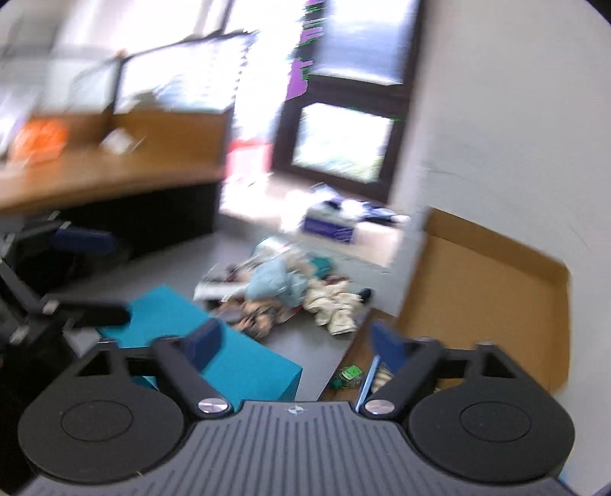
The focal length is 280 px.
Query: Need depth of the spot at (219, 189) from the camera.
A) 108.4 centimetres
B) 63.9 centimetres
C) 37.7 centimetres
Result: B)
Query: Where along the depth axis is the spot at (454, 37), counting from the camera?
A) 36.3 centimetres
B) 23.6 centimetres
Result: A)
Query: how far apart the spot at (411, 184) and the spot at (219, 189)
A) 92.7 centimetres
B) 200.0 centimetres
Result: A)
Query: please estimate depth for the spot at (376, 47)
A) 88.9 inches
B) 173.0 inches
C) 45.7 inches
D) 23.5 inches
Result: C)
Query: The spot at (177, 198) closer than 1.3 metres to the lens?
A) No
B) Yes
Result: B)
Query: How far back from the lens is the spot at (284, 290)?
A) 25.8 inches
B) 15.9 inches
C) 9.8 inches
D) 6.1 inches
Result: B)
